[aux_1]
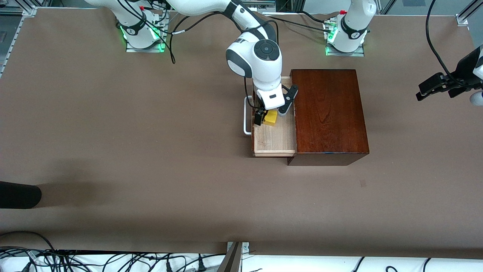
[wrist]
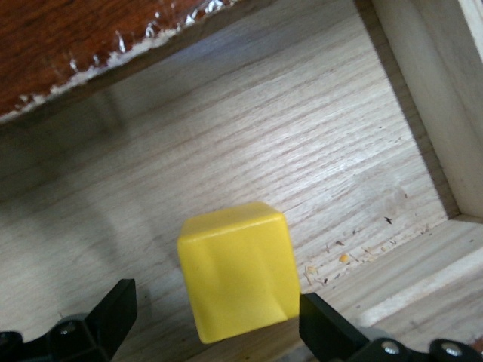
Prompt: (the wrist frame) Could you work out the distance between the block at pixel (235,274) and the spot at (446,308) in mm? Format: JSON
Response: {"answer_mm": 100}

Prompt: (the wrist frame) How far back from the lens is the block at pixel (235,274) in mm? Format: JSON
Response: {"answer_mm": 129}

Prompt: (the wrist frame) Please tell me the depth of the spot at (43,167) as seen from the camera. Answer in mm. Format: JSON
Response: {"answer_mm": 166}

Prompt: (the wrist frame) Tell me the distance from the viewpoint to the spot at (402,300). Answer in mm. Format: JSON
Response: {"answer_mm": 148}

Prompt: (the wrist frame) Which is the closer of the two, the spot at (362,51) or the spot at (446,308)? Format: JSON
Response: {"answer": "spot at (446,308)"}

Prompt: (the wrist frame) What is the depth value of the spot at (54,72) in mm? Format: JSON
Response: {"answer_mm": 82}

